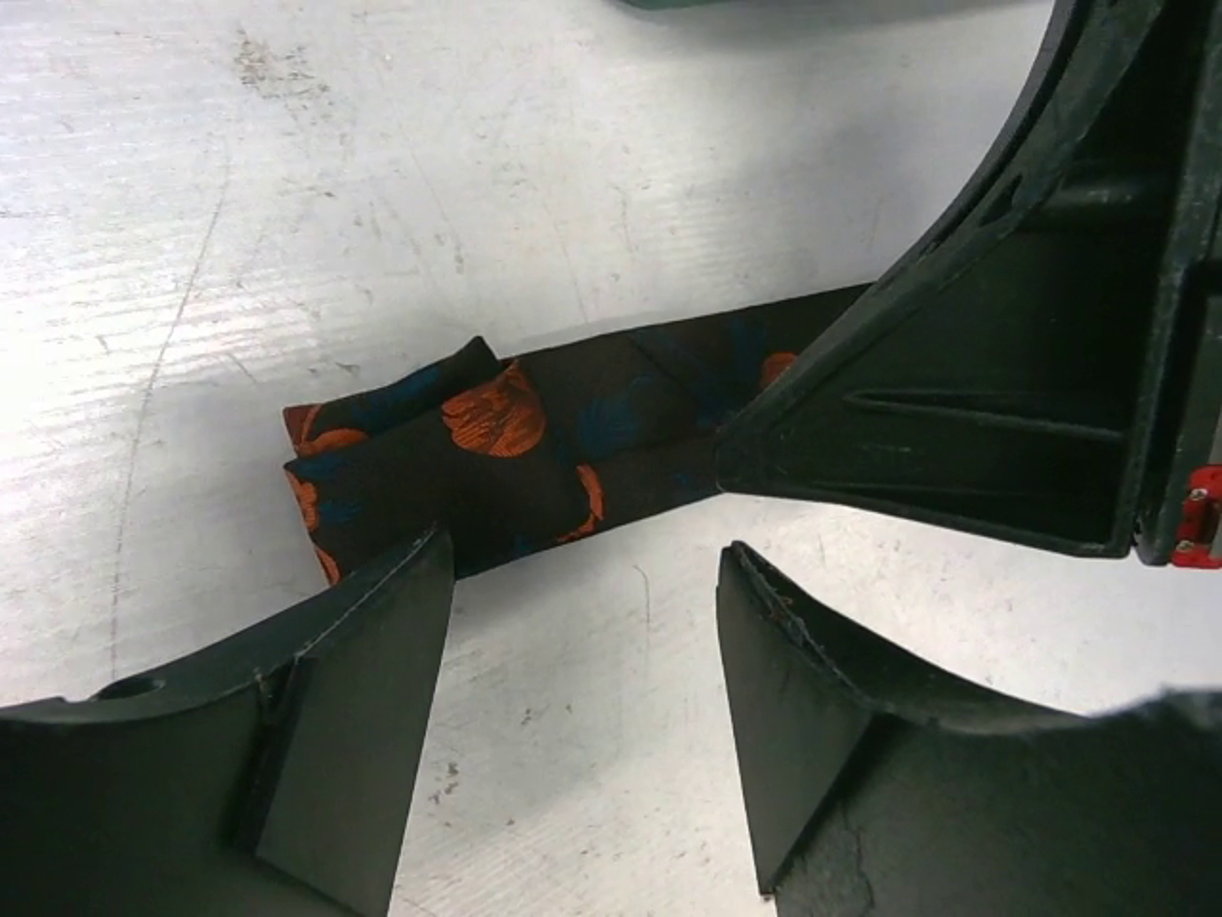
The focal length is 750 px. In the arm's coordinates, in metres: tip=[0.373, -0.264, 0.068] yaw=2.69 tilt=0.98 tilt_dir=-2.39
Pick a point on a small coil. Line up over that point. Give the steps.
Small coil: at (430, 469)
Going straight down, the gripper lands at: (506, 534)
Gap right in the picture ~ -0.020 m
Gap up in the picture ~ 0.016 m
Picture right, in the arm's axes = (cos(yaw), sin(yaw)) = (cos(2.69), sin(2.69)) = (-0.900, 0.436)
Picture up, in the arm's axes = (-sin(yaw), cos(yaw)) = (-0.436, -0.900)
Move = gap right * picture right + gap up * picture up = -0.020 * (-0.900, 0.436) + 0.016 * (-0.436, -0.900) = (0.011, -0.023) m
New position = tip + move = (0.373, -0.264) + (0.011, -0.023) = (0.384, -0.287) m
Distance to move = sqrt(0.011**2 + (-0.023)**2) = 0.025 m
Lined up already (within 0.02 m)? 0.025 >= 0.02, so no
